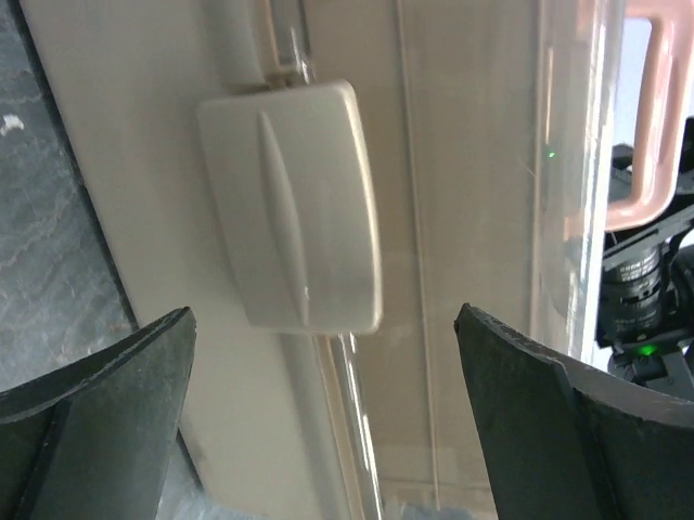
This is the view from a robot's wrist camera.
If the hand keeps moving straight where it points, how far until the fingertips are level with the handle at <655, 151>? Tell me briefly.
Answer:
109 millimeters more.
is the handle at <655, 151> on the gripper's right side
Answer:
Yep
